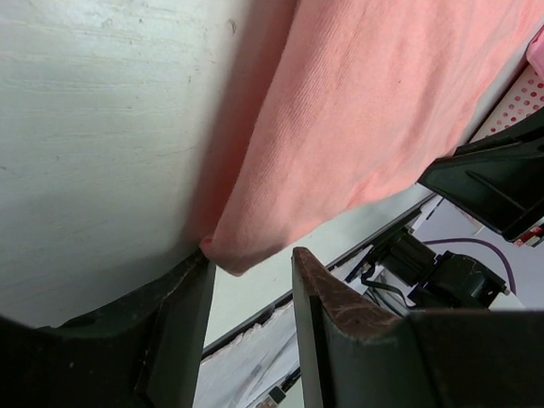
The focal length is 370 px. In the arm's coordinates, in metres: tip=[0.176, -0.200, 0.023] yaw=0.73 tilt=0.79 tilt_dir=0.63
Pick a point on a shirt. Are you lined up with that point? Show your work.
Shirt: pixel (365, 106)
Going straight down, the gripper lands at: (249, 254)
Error right in the picture ≈ 0.051 m
Error up in the picture ≈ 0.048 m
Picture right, in the arm's axes = (cos(yaw), sin(yaw)) = (cos(0.73), sin(0.73)) = (0.745, 0.667)
Picture up, in the arm's axes = (-sin(yaw), cos(yaw)) = (-0.667, 0.745)
Move = error right × picture right + error up × picture up = 0.051 × (0.745, 0.667) + 0.048 × (-0.667, 0.745) = (0.006, 0.070) m
Target = tip + move = (0.176, -0.200) + (0.006, 0.070) = (0.182, -0.130) m
Distance to move = √(0.006² + 0.070²) = 0.070 m
Lined up (within 0.02 m)? 0.070 ≥ 0.02, so no
